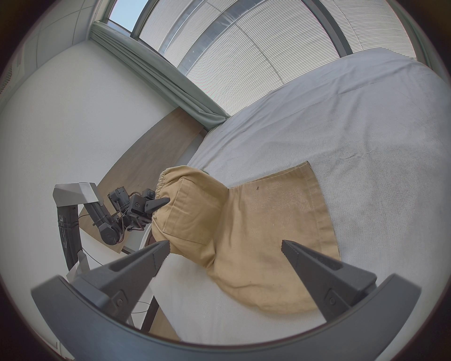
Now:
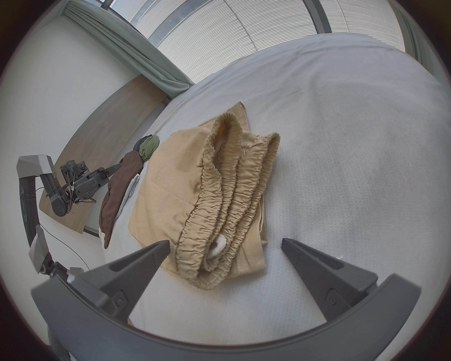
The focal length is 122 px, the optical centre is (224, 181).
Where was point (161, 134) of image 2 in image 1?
[210, 171]
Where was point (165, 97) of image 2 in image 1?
[202, 129]
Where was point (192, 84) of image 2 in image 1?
[228, 117]
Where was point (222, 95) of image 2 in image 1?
[276, 142]
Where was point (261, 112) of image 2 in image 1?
[329, 175]
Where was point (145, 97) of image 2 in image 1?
[184, 128]
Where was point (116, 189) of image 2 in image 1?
hidden
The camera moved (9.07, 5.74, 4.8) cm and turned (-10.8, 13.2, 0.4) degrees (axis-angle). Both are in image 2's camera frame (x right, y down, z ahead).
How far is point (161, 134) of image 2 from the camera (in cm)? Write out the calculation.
In image 1: (210, 171)
Lens distortion: too large to triangulate
Estimated depth: about 50.3 cm
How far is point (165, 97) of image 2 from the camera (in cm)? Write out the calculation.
In image 1: (202, 129)
Lens distortion: too large to triangulate
Estimated depth: about 110.0 cm
